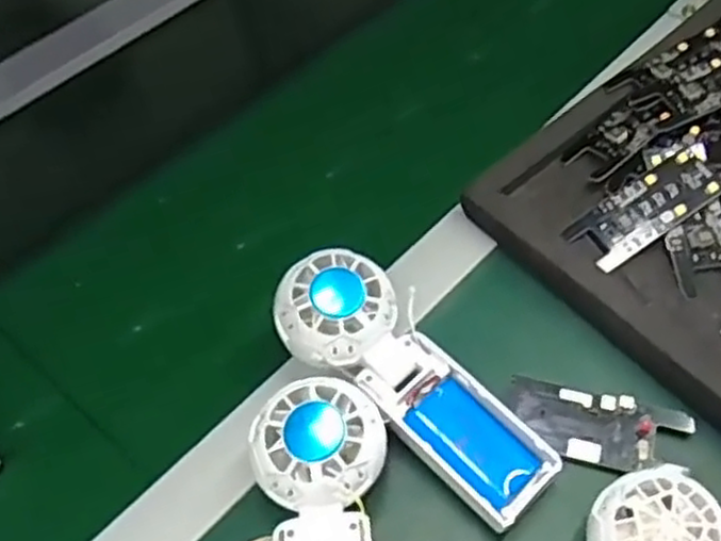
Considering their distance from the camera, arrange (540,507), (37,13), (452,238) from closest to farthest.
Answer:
(540,507) < (452,238) < (37,13)

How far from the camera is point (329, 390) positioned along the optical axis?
1.245 feet

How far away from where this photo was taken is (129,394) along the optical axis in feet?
1.534

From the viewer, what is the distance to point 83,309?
496 millimetres

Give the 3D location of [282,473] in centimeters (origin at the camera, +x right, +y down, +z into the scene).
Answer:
(-3.5, 9.3, 36.4)

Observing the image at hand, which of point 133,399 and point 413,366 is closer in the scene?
point 413,366

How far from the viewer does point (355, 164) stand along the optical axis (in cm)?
54.4

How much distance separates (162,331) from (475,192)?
0.683 feet

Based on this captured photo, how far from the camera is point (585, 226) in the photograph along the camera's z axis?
46.6cm

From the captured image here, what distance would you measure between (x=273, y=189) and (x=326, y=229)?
0.044m

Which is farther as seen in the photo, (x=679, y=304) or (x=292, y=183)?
(x=292, y=183)

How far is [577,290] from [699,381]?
84 millimetres

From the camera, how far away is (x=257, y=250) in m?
0.514

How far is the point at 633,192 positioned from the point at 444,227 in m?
0.121

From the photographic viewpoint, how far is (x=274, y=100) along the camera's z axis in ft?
1.791

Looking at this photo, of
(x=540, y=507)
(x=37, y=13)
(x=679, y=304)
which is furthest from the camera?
(x=37, y=13)

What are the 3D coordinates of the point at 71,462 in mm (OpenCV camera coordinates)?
(-155, 105, 448)

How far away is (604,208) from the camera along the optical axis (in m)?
0.467

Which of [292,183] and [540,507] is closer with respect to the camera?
[540,507]

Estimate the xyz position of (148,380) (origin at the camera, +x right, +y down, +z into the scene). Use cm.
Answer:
(-12.1, 6.4, 47.3)

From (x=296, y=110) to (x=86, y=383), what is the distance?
0.220m

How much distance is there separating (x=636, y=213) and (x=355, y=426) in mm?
220

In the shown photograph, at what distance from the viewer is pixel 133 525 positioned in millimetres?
412
